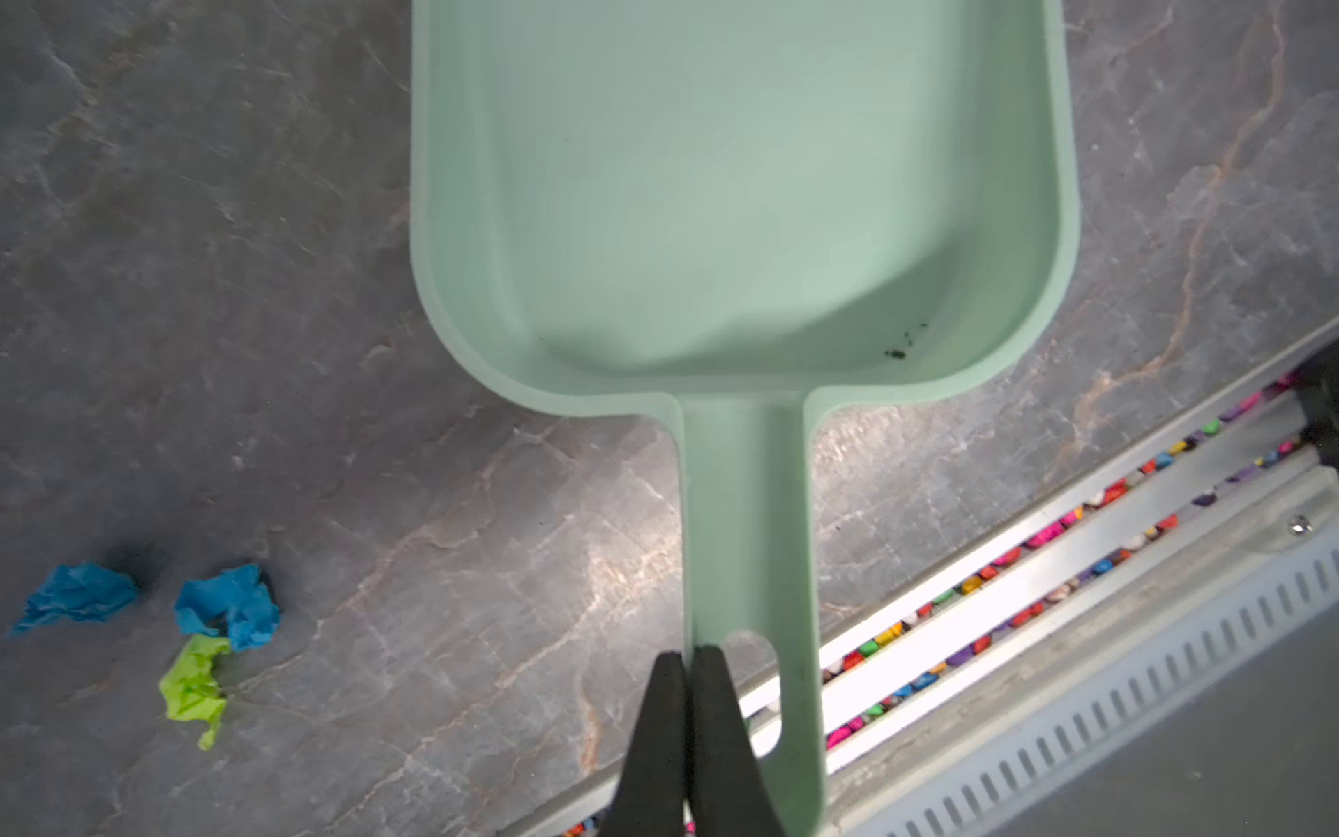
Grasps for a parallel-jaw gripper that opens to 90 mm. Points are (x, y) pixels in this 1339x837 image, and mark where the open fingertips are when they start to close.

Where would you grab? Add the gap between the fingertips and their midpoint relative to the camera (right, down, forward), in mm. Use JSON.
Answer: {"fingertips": [[147, 706], [315, 583]], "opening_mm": 86, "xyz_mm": [-188, 91, 197]}

